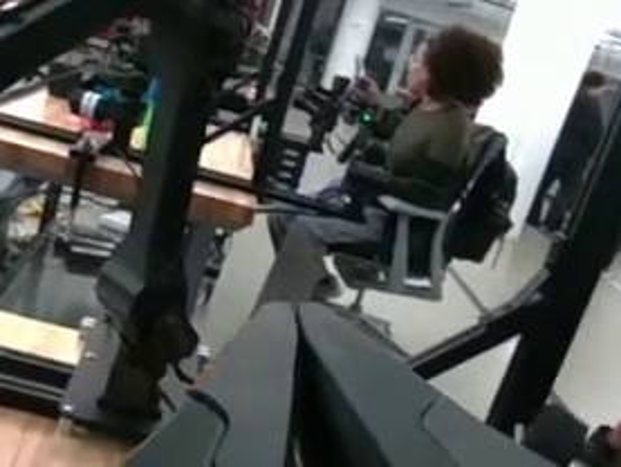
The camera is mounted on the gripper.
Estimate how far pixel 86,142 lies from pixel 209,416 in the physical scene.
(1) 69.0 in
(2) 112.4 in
(1) 69.0 in
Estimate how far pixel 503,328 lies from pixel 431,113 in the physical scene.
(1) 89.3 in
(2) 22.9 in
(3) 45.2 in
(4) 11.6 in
(1) 89.3 in
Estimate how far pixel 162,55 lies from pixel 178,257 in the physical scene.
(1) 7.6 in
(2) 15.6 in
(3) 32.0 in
(1) 7.6 in
